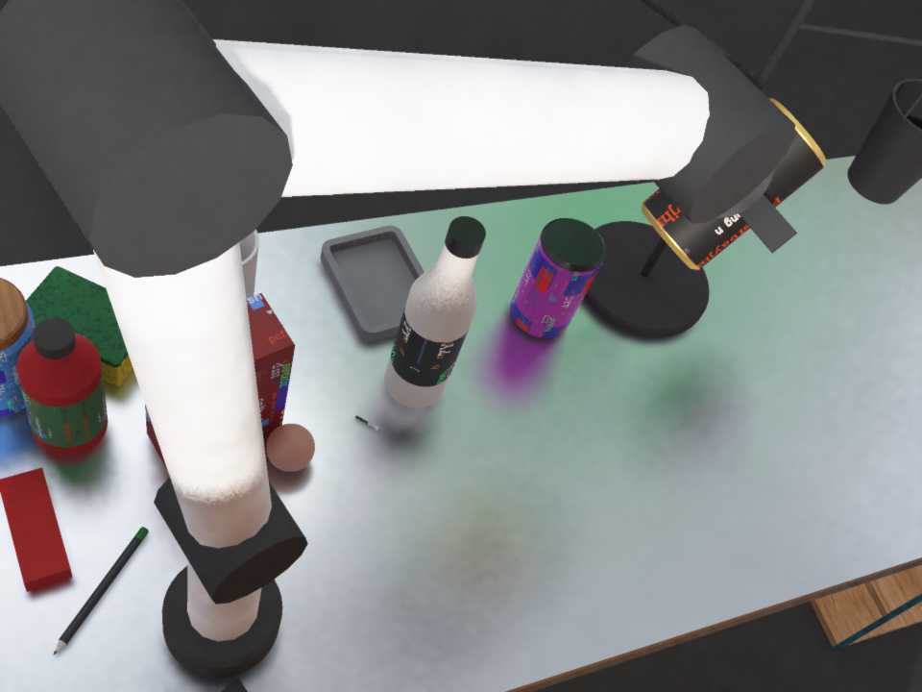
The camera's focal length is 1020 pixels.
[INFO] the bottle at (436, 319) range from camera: 869 mm
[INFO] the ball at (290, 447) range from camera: 888 mm
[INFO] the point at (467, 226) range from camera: 817 mm
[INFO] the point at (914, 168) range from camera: 947 mm
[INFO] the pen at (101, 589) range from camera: 818 mm
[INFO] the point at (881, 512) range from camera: 1038 mm
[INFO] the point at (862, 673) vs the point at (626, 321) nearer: The point at (626, 321)
